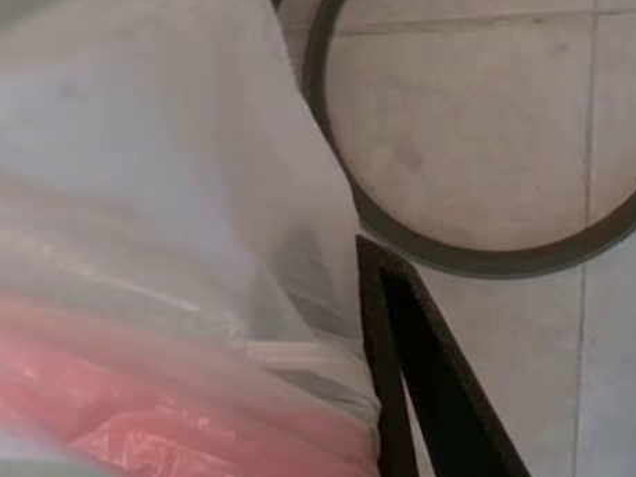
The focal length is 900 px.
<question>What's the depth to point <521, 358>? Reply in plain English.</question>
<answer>From the lens, point <521, 358> is about 0.659 m away.</answer>
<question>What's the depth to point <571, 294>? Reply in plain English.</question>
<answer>From the lens, point <571, 294> is about 0.637 m away.</answer>
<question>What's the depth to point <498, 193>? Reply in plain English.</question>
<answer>From the lens, point <498, 193> is about 0.621 m away.</answer>
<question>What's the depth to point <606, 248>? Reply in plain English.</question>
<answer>From the lens, point <606, 248> is about 0.608 m away.</answer>
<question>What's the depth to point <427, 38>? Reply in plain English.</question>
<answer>From the lens, point <427, 38> is about 0.593 m away.</answer>
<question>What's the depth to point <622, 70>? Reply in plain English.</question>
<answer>From the lens, point <622, 70> is about 0.583 m away.</answer>
